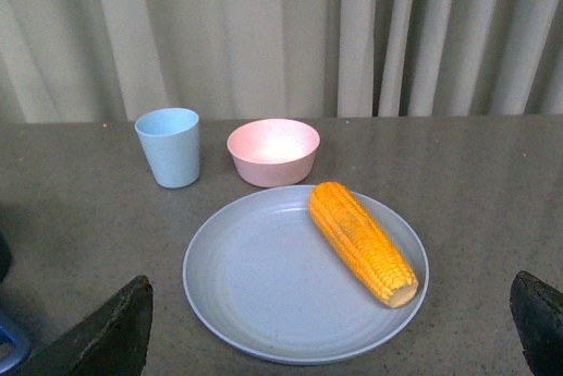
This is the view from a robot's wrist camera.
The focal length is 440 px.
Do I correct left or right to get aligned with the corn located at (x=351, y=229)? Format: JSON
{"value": "right"}
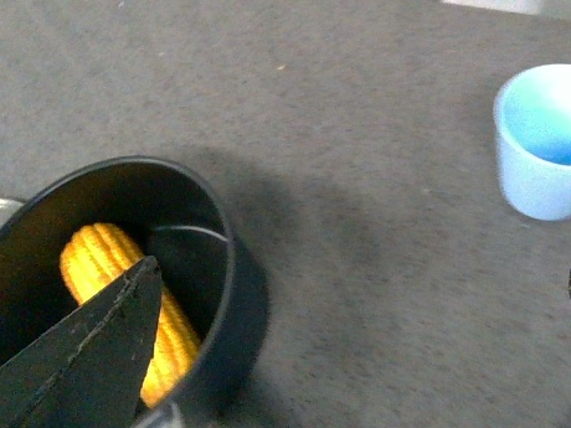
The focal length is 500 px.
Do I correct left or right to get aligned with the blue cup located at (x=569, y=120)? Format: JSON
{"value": "right"}
